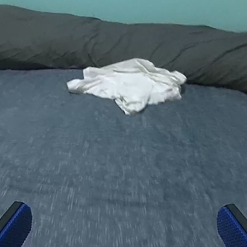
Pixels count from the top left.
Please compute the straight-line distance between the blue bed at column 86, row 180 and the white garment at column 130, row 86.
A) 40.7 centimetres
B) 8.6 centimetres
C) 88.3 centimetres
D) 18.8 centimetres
A
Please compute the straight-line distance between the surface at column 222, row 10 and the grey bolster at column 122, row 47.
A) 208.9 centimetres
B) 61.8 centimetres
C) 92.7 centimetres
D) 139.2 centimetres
B
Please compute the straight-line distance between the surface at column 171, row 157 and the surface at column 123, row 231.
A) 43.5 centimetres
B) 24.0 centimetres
B
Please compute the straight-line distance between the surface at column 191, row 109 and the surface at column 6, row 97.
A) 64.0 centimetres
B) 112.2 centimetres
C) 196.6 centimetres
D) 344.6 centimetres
A
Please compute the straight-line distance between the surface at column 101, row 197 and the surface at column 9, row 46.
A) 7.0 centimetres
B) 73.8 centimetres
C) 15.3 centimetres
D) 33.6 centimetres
B
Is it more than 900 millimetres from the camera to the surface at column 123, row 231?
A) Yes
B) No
B
